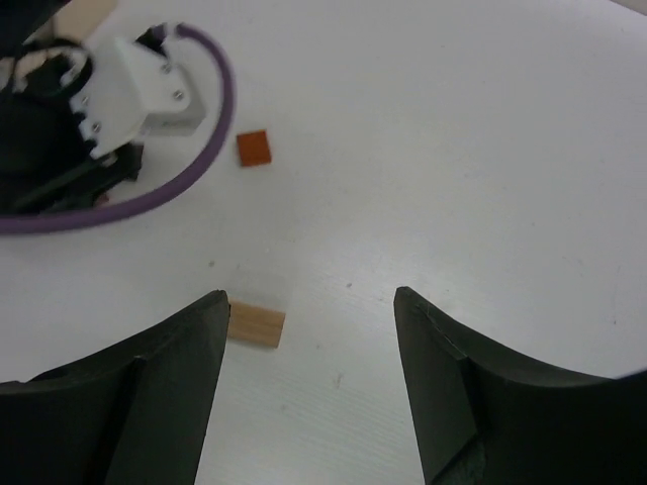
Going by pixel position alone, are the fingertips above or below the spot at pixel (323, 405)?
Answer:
Above
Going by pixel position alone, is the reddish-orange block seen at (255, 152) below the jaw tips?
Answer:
No
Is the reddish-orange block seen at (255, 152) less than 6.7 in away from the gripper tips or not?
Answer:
No
